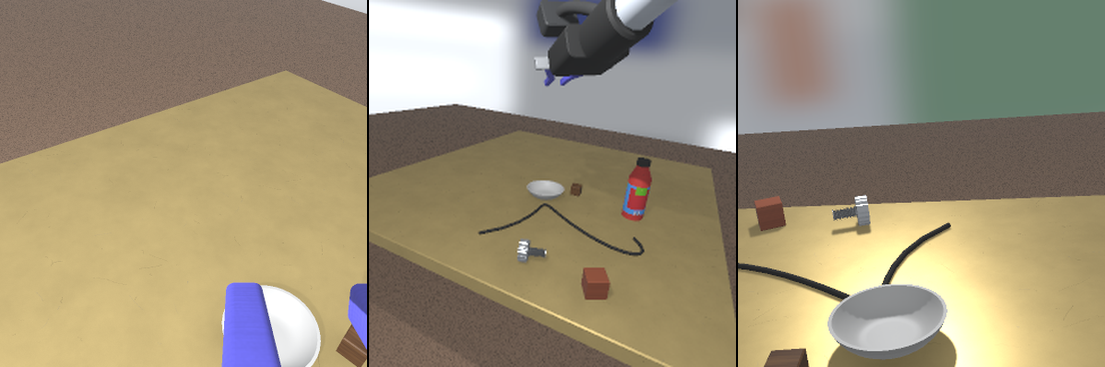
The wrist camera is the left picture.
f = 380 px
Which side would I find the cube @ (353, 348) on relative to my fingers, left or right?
right
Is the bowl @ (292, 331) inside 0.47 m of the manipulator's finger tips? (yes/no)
Yes.
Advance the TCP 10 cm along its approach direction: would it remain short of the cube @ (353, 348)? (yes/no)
Yes.
